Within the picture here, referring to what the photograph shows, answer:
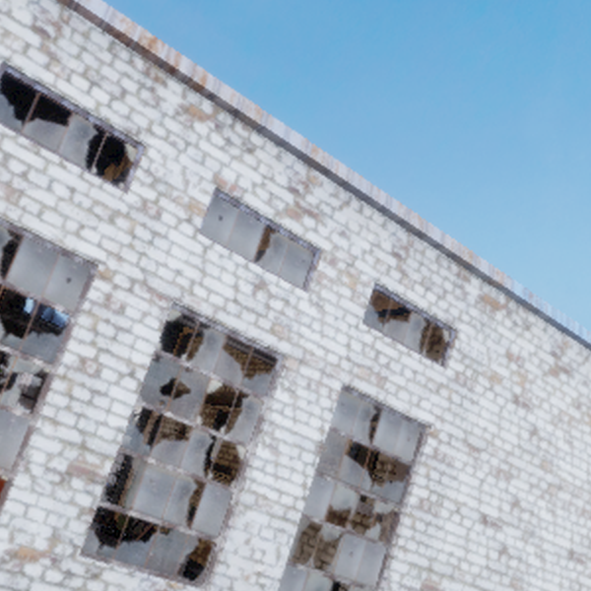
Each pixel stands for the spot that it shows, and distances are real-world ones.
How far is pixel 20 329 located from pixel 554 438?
20.9 meters

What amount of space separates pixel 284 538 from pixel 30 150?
30.3 ft

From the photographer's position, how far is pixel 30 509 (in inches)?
400

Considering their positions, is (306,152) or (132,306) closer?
(132,306)

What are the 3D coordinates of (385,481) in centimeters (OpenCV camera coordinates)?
(236, 510, 1721)

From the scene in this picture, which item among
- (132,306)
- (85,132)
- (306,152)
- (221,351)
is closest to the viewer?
(132,306)

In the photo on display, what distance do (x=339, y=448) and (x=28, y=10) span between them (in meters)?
14.0

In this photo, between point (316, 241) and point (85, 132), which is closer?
point (316, 241)

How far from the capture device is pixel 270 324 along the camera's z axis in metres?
13.5

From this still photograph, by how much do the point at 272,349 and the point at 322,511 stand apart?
742 centimetres

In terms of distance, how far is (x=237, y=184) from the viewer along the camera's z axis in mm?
13343

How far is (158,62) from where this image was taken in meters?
12.4

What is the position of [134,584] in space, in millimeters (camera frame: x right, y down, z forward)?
(-3020, 5480, 11089)

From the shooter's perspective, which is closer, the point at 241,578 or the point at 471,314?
the point at 241,578

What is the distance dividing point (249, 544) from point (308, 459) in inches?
88.4

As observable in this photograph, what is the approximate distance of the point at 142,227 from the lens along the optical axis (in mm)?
12002

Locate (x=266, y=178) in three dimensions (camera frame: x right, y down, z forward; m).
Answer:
(-0.69, -2.41, 13.78)

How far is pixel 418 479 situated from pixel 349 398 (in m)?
2.52

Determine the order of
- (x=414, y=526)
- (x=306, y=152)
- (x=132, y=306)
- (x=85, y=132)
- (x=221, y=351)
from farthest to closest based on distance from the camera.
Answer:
1. (x=221, y=351)
2. (x=85, y=132)
3. (x=414, y=526)
4. (x=306, y=152)
5. (x=132, y=306)

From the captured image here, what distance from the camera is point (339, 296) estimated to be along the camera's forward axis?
14602mm

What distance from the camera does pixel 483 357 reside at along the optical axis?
56.1 ft

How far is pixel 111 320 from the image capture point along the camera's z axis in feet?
37.5

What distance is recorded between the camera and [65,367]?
10820mm
